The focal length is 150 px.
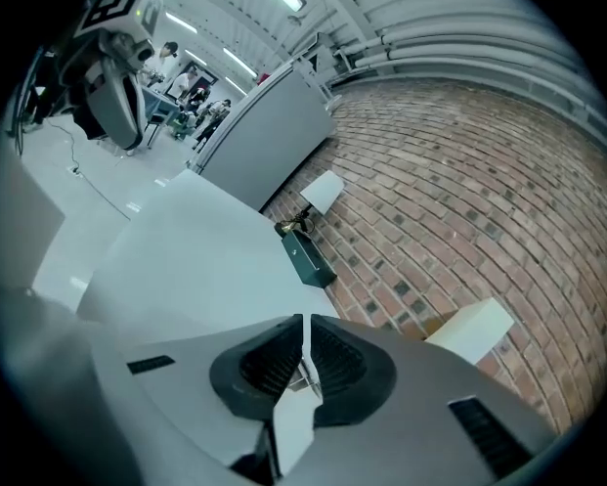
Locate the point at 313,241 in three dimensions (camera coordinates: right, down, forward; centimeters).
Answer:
(4.8, -1.0, 72.5)

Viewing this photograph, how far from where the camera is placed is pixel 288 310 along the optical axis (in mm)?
337

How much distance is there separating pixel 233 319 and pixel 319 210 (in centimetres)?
55.6

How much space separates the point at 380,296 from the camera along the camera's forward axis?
44.4 centimetres

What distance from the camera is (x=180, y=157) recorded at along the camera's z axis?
2.040 metres

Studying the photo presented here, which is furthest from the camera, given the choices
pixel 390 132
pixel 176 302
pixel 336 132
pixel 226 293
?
pixel 336 132

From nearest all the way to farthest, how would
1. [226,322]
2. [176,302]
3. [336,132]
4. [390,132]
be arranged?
[176,302]
[226,322]
[390,132]
[336,132]

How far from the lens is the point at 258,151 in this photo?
32.27 inches

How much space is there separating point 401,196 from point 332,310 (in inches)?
20.59

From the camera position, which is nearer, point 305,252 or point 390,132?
point 305,252

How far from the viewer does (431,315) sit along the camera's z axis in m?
0.325

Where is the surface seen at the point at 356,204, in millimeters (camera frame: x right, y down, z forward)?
(243, -175, 644)

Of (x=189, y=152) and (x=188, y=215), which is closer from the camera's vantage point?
(x=188, y=215)

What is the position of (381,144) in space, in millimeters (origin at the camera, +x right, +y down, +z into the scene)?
(438, -555, 676)

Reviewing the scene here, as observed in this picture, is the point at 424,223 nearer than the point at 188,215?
No

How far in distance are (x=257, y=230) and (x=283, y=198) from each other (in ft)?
1.928

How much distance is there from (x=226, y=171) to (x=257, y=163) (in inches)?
8.14

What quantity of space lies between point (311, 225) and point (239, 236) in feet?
1.381

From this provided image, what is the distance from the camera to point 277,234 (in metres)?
0.681

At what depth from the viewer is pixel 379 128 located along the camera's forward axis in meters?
0.727

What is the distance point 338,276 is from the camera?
1.869 ft

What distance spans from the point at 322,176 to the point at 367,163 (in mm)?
276

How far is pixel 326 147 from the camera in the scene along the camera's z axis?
0.991 m
